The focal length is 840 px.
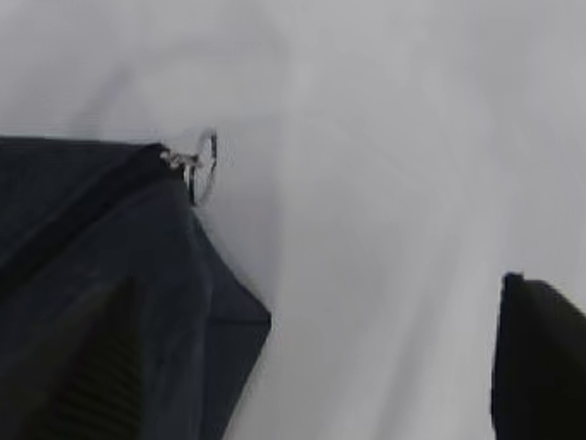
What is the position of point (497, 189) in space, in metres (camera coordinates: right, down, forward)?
(0.098, -0.014, 0.399)

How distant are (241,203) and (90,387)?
1.015 feet

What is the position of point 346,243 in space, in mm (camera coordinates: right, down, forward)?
(25, 11, 399)

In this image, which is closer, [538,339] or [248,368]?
[538,339]

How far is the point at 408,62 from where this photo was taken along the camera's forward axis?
0.42m

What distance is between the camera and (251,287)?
39.8 cm

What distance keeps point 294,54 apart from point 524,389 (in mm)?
332

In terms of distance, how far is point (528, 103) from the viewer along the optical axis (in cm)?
40.6

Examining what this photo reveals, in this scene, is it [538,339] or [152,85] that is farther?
[152,85]

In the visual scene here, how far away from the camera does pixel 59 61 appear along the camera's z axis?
1.407 ft

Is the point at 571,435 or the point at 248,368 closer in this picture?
the point at 571,435

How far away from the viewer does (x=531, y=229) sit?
1.294ft

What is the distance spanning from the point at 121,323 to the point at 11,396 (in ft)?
0.07

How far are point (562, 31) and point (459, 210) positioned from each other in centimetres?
10.6

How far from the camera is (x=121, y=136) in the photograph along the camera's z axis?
0.42 meters

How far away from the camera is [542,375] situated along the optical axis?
3.96 inches

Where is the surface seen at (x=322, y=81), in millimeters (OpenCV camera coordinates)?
(15, -69, 417)

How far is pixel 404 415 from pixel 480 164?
122 mm

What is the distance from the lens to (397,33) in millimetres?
419

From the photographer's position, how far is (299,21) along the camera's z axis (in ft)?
1.39
